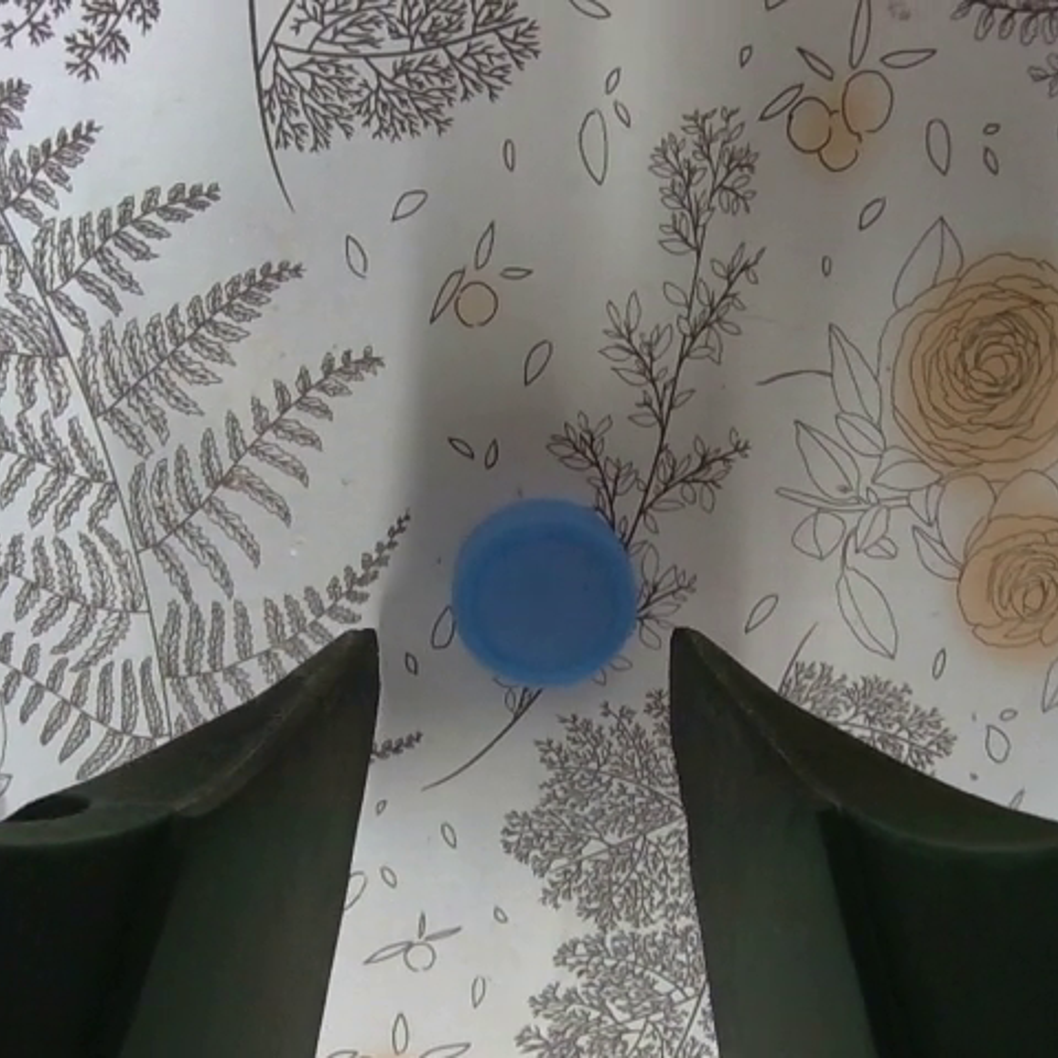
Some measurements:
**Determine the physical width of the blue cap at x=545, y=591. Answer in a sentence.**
From the image, the width of the blue cap at x=545, y=591 is estimated at 32 millimetres.

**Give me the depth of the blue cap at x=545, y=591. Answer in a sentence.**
The distance from the camera to the blue cap at x=545, y=591 is 149 millimetres.

